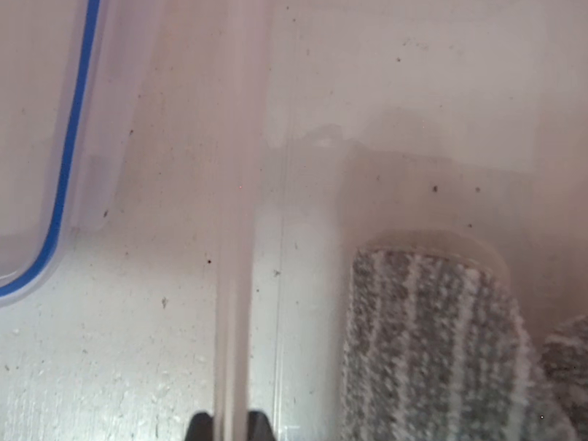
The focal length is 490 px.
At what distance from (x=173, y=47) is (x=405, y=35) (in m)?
0.073

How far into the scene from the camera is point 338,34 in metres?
0.150

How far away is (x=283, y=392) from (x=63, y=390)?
6.8 centimetres

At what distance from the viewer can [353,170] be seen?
6.20 inches

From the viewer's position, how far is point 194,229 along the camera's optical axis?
14.8 cm

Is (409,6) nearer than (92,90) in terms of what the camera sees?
No

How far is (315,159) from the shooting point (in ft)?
0.505

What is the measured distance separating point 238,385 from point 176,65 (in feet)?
0.310

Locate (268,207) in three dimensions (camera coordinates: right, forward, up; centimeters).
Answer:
(-0.9, 15.2, 0.4)

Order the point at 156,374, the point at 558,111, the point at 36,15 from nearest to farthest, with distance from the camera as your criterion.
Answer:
the point at 36,15 < the point at 156,374 < the point at 558,111

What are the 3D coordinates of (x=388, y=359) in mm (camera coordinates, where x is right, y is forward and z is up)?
(23, 137, -33)

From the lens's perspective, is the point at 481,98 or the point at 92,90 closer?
the point at 92,90

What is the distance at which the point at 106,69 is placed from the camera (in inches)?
5.26

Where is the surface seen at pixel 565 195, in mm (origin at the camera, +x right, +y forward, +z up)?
(88, 178, 9)

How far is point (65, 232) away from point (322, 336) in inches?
3.37

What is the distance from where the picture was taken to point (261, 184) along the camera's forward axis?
0.151 meters

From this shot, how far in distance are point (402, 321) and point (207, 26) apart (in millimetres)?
95

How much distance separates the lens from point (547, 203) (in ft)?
0.578

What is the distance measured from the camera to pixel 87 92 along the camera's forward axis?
13.3 cm

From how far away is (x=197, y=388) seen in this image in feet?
0.508

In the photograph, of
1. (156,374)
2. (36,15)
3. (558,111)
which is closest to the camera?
(36,15)

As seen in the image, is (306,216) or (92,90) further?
(306,216)

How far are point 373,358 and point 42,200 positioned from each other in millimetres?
102
